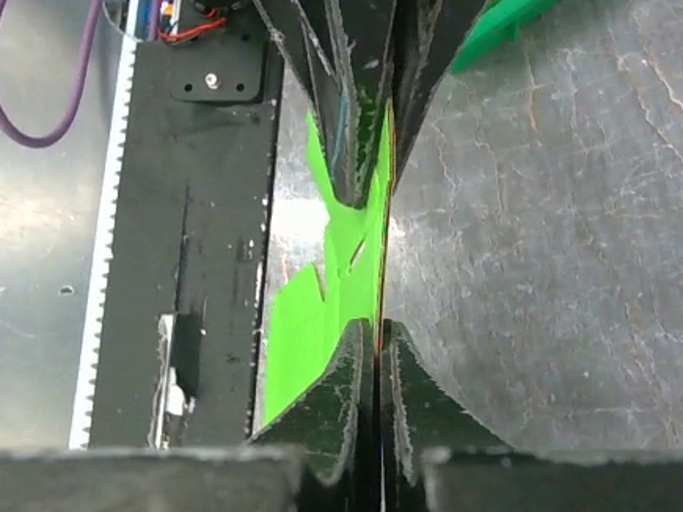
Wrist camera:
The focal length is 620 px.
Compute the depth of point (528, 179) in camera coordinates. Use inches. ~16.2 in
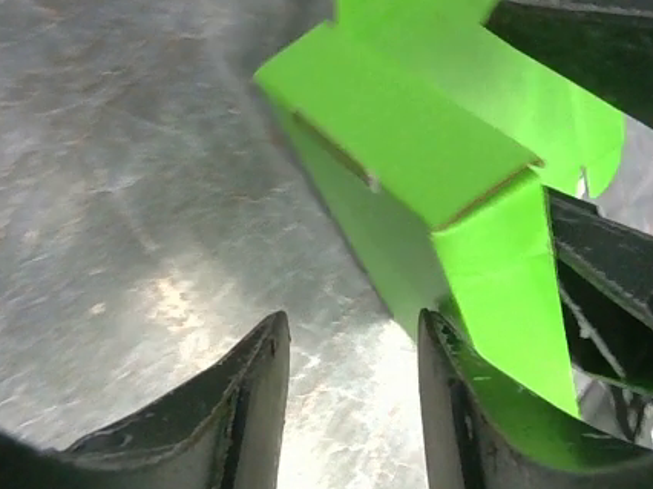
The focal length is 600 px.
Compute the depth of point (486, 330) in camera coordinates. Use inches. ~5.1 in
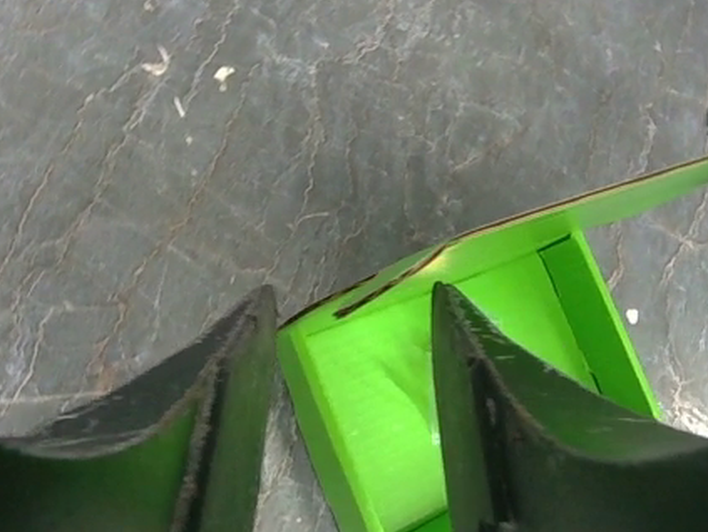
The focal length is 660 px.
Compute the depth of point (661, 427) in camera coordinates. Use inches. ~2.8 in
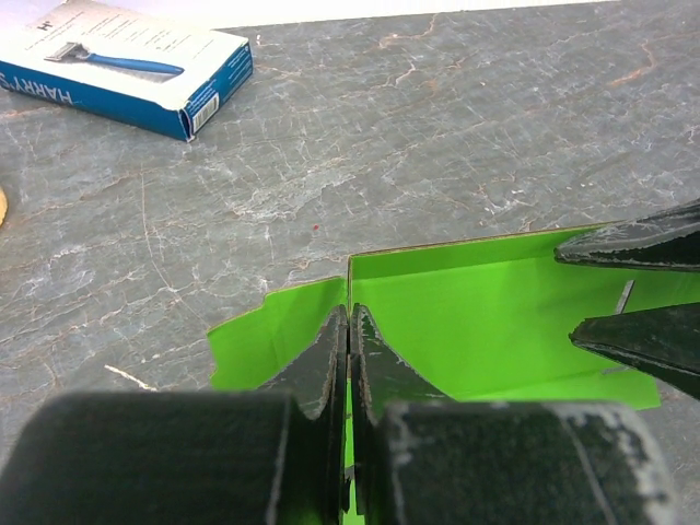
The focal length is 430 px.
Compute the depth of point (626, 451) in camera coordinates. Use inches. ~1.2 in
